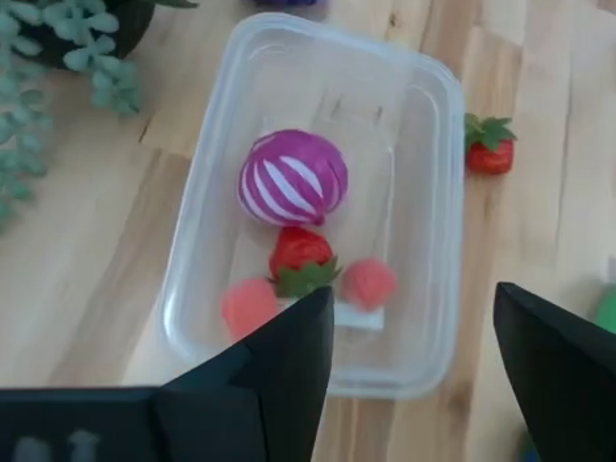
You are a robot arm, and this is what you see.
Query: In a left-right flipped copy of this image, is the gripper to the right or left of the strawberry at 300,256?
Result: left
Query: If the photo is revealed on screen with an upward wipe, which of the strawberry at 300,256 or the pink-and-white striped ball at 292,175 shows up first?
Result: the strawberry
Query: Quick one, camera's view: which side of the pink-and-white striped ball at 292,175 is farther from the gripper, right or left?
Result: left
